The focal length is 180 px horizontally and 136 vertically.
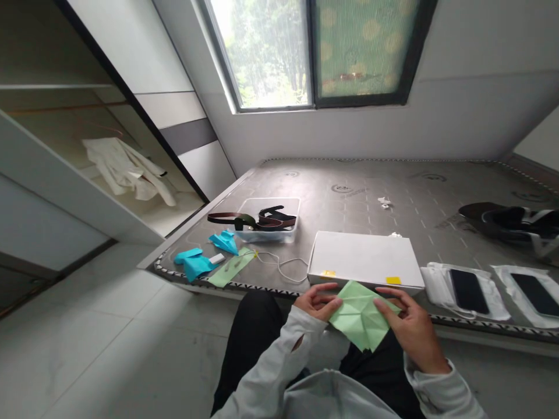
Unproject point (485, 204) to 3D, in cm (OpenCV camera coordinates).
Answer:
(92.1, -2.6, 67.9)

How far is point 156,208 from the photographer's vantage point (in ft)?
6.125

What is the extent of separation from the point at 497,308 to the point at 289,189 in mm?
1163

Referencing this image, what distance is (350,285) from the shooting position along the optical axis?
0.352m

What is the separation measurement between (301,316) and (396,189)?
43.63 inches

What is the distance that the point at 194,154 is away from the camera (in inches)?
60.42

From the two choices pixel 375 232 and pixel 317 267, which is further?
pixel 375 232

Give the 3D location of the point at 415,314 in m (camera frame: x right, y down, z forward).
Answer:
(0.223, 0.229, 0.275)

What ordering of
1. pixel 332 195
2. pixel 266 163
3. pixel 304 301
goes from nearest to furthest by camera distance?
1. pixel 304 301
2. pixel 332 195
3. pixel 266 163

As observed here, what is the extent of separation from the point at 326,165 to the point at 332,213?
0.760 m

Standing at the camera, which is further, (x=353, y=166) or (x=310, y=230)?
(x=353, y=166)

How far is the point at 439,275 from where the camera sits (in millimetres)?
567

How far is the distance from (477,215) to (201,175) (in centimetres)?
186.6

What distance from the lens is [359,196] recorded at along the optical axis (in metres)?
1.065

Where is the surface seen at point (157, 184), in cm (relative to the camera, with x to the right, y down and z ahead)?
(-89.4, -24.9, 149.5)

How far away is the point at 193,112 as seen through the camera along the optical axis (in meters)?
1.465

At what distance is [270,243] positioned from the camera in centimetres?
87.0

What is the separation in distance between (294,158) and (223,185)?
793 millimetres

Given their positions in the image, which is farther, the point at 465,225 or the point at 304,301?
the point at 465,225

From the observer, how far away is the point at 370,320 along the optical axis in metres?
0.312

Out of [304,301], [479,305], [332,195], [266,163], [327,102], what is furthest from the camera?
[266,163]

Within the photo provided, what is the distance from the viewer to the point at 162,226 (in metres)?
1.615

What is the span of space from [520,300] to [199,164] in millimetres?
1999
